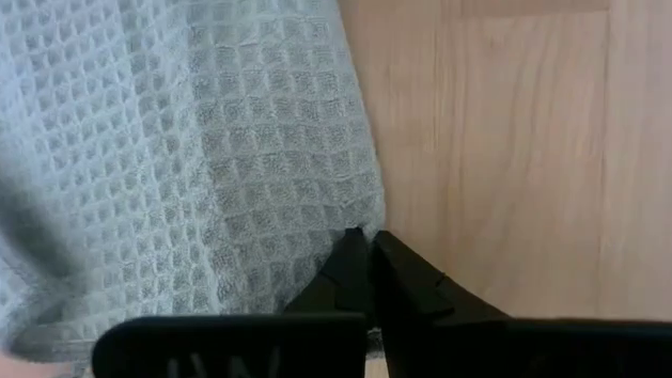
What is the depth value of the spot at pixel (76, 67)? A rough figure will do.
about 5 inches
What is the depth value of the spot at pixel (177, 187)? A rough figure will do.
about 4 inches
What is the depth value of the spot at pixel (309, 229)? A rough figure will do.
about 4 inches
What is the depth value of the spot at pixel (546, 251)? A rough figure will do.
about 4 inches
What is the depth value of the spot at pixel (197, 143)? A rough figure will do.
about 4 inches
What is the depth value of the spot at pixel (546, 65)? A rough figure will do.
about 4 inches
